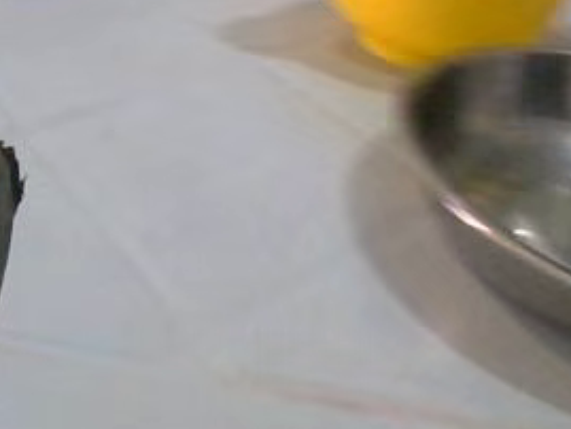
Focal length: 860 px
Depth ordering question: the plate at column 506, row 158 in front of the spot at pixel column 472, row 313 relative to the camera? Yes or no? No
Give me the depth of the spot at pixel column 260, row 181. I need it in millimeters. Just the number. 279
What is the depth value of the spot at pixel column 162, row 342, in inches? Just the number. 8.3
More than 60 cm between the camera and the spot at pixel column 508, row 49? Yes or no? No
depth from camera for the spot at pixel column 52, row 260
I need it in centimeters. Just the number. 23.1
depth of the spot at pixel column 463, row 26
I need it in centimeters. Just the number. 32.9
